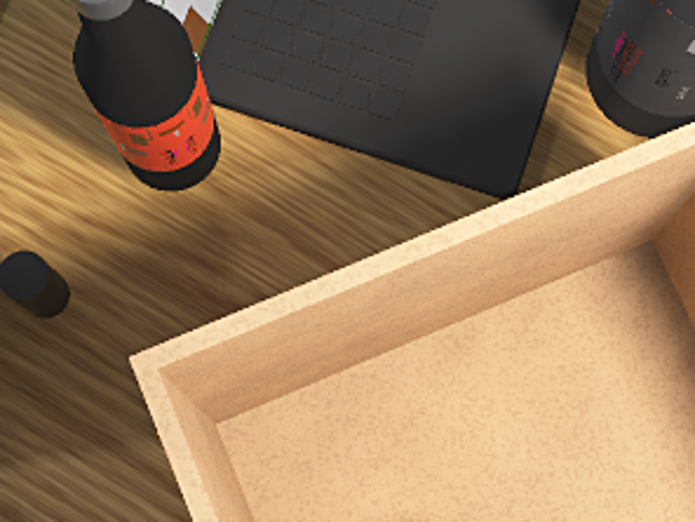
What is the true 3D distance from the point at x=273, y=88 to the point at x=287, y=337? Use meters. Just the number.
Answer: 0.243
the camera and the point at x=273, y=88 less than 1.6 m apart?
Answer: yes
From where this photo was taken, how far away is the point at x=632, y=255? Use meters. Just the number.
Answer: 0.754
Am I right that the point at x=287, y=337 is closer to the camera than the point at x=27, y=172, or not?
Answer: yes
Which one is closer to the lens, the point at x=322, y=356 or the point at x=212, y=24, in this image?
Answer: point at x=322, y=356
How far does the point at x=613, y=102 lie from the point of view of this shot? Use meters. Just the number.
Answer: 0.752
